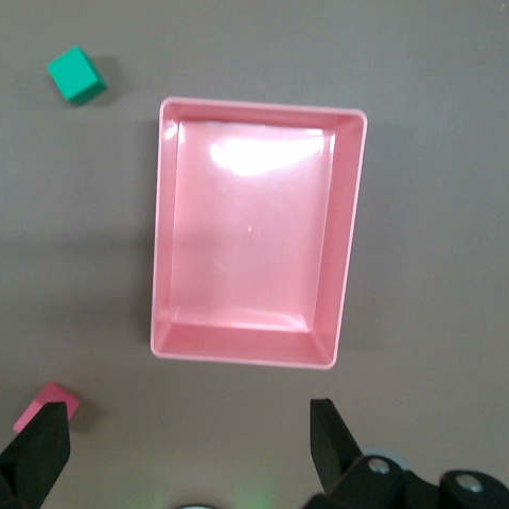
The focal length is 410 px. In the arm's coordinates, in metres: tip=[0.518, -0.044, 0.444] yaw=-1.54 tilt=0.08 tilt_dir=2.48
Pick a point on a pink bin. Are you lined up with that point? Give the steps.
Pink bin: pixel (247, 347)
Where the gripper would land: (222, 242)
Offset right in the image ≈ 0.037 m
Offset up in the image ≈ -0.139 m
Image right, in the arm's axes = (cos(yaw), sin(yaw)) = (cos(-1.54), sin(-1.54)) = (0.031, -1.000)
Image up, in the arm's axes = (-sin(yaw), cos(yaw)) = (1.000, 0.031)
Move = offset right × image right + offset up × image up = 0.037 × (0.031, -1.000) + (-0.139) × (1.000, 0.031) = (-0.138, -0.041) m
New position = tip + move = (0.518, -0.044) + (-0.138, -0.041) = (0.380, -0.085) m
Length of the move = √((-0.138)² + (-0.041)²) = 0.144 m
Lined up (within 0.02 m)? 0.144 ≥ 0.02, so no
